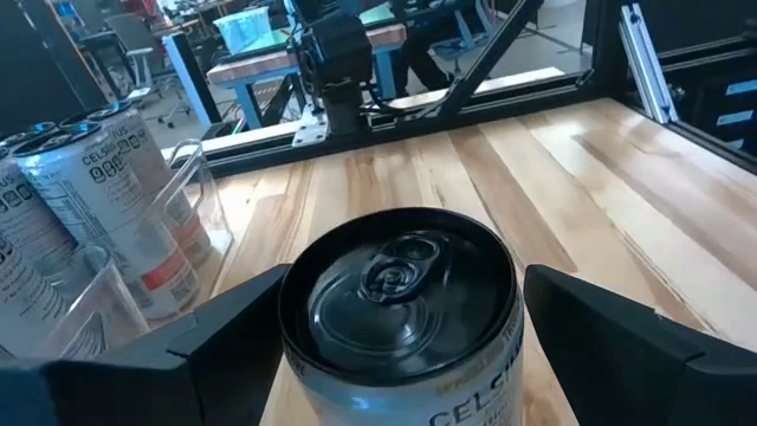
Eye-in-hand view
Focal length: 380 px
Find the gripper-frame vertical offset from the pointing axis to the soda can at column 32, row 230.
down: 4 cm
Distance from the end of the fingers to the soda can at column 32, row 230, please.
28 cm
